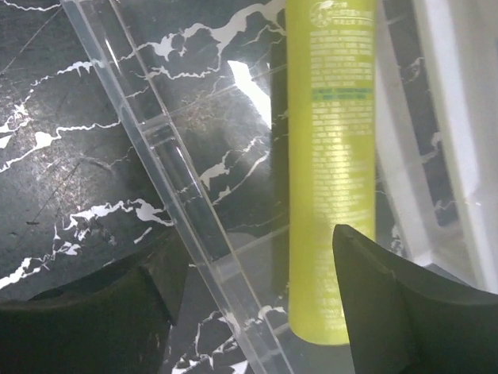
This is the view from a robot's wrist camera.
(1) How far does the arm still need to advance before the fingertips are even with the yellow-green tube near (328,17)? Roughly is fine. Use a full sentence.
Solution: Measured along the approach axis, the fingertips are short of the yellow-green tube near (328,17) by 7 cm.
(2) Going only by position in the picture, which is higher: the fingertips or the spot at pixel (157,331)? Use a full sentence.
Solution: In the picture, the fingertips appear higher than the spot at pixel (157,331).
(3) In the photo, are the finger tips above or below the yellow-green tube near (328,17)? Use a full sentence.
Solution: The finger tips appear below the yellow-green tube near (328,17) in the photo.
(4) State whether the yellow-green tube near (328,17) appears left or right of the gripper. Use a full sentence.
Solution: With the gripper as reference, the yellow-green tube near (328,17) sits to the right.
